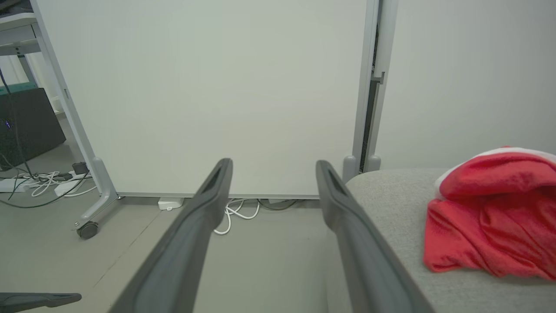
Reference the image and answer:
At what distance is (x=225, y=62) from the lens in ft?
2.025

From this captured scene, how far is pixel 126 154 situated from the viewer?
796mm

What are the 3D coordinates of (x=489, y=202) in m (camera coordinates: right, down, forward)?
(0.224, 0.050, 0.209)

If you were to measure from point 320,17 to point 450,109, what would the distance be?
1.516 feet

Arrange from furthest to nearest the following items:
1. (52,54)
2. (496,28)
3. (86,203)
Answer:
(86,203) > (52,54) > (496,28)

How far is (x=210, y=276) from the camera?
60.8 cm

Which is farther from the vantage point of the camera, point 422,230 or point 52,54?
point 52,54

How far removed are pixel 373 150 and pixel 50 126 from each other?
234.4cm

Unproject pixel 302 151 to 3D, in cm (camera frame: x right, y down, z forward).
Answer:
(9.3, -1.1, 72.1)

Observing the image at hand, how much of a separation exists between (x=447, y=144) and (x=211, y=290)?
832mm

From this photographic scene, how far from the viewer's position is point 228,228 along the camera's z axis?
2.530 feet

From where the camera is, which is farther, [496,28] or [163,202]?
[163,202]

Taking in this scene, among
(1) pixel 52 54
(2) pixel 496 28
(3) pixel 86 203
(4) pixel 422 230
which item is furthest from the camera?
(3) pixel 86 203

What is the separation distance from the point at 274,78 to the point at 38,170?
174.6 cm

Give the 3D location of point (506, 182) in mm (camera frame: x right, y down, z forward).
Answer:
(218, 26, 187)

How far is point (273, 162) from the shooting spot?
0.750 m

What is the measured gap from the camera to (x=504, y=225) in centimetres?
18.6

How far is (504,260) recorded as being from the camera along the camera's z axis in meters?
0.178

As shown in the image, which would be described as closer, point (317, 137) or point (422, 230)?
point (422, 230)

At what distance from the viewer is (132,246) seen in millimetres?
719

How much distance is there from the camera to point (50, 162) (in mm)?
1429

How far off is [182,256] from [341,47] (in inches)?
25.11
